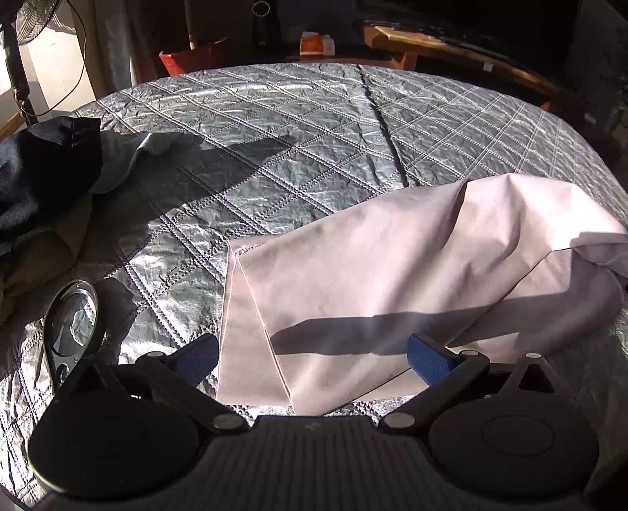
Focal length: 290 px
Of the spot at <387, 53> and the spot at <460, 62>, the one nearer the lens is the spot at <460, 62>.
The distance from the camera to the small orange box at <314, 44> comes out to 84 centimetres.
Between the spot at <303, 249> and the spot at <342, 400>, the one closer to the camera is the spot at <342, 400>.
The spot at <378, 348> sits 17 centimetres from the camera.
Ranking the spot at <181, 183> and the spot at <410, 260> by depth, the farther comes out as the spot at <181, 183>.
Straight-line distance, the spot at <387, 53> to the spot at <460, 62>: 28 centimetres.
